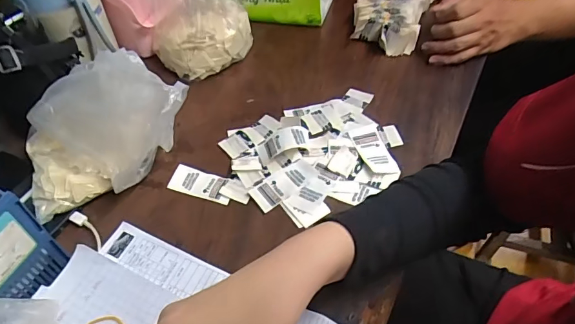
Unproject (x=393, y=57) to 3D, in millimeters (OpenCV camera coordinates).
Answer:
(150, -149, 631)

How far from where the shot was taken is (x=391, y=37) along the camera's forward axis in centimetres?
62.3

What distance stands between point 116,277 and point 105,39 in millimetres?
344

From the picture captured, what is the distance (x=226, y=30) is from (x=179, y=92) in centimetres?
24.0

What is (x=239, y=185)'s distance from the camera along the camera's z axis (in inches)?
19.07

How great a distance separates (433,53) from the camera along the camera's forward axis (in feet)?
1.992

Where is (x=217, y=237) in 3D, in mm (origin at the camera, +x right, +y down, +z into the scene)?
(-74, 80, 439)

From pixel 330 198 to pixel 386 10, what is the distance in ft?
1.083

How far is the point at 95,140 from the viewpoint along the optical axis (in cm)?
44.6

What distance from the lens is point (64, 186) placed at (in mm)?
449

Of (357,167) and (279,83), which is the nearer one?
(357,167)

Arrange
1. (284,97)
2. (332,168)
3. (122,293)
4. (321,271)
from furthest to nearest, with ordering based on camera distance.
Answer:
(284,97) → (332,168) → (122,293) → (321,271)

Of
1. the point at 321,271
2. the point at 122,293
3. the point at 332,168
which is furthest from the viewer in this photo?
the point at 332,168

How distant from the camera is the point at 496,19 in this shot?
0.586 m

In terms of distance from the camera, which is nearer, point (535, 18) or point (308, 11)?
point (535, 18)

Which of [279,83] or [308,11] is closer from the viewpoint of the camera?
[279,83]

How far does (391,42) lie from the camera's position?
623mm

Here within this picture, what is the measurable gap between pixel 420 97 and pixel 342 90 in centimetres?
10.2

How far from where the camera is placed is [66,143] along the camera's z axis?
0.456m

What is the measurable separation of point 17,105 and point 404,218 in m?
0.481

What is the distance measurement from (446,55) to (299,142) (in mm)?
252

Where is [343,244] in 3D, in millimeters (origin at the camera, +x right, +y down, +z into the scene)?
(37, 55, 282)

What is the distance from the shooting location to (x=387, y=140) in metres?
0.526
